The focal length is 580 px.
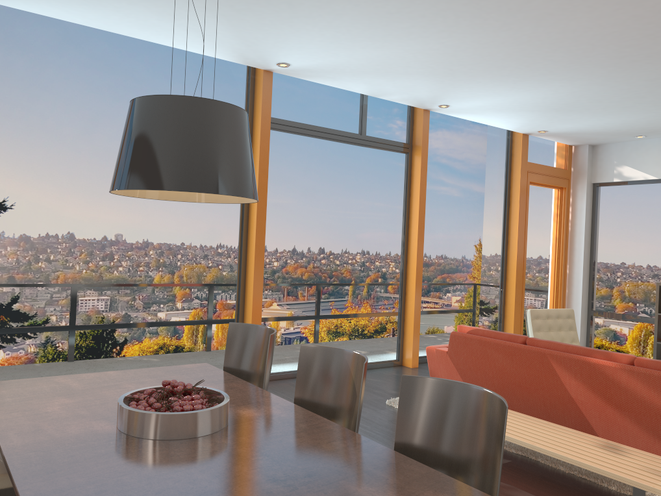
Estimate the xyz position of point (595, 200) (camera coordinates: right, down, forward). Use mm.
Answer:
(4041, -727, 8766)

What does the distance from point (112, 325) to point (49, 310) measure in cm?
54

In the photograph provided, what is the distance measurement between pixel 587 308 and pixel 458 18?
19.9 ft

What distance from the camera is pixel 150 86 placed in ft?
17.1

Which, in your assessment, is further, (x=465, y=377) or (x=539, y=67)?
(x=539, y=67)

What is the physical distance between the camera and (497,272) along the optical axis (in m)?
8.19

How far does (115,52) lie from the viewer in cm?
504

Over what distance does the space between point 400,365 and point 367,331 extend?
2.29 ft

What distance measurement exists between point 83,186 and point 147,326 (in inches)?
53.7

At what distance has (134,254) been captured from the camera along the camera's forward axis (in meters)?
5.19

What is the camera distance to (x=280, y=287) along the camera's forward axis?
6100mm

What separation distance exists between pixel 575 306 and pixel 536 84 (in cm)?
430

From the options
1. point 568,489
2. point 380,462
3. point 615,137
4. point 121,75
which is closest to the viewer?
point 380,462

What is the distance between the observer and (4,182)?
4574 mm

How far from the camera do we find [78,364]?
494 centimetres

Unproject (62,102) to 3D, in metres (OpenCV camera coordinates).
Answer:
(-2.24, -1.21, 4.80)

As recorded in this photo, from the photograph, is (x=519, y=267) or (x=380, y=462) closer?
(x=380, y=462)

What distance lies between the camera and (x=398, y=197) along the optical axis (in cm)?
704

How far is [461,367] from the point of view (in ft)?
14.9

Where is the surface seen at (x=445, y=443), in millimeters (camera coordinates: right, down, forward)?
(413, 703, 2082)

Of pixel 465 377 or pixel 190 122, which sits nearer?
pixel 190 122

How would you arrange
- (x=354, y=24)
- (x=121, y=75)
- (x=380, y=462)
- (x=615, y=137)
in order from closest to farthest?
(x=380, y=462) < (x=354, y=24) < (x=121, y=75) < (x=615, y=137)

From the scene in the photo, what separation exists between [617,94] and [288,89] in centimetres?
343
